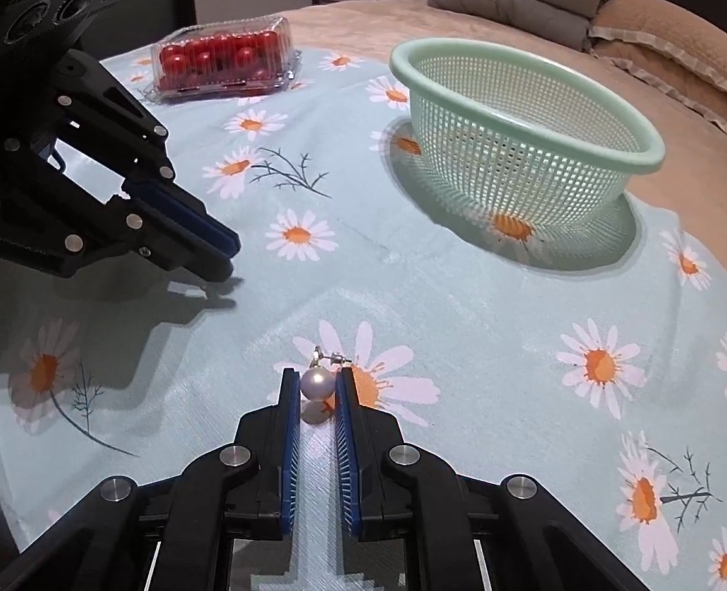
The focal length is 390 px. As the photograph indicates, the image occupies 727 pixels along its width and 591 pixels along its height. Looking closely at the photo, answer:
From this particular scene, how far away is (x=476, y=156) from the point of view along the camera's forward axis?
20.5cm

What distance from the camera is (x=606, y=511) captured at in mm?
120

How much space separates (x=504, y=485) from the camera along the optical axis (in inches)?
2.87

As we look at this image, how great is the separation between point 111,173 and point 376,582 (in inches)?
12.03

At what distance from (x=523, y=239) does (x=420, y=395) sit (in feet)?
0.417

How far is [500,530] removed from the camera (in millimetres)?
66

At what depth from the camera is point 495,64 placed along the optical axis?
29.6 centimetres

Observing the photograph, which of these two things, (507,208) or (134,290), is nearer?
(134,290)

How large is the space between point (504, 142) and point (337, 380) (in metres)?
0.145

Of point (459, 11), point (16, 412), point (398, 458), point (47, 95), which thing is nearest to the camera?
point (398, 458)

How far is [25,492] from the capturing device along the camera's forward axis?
0.354ft

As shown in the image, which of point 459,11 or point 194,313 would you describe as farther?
point 459,11

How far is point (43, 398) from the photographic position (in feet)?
0.446

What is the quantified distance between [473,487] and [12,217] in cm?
16.0

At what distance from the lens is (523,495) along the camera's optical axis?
0.228 ft

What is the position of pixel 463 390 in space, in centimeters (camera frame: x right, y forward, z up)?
(4.3, 15.6, -3.9)

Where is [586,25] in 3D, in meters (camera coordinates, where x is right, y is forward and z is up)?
(0.783, 0.896, 0.868)
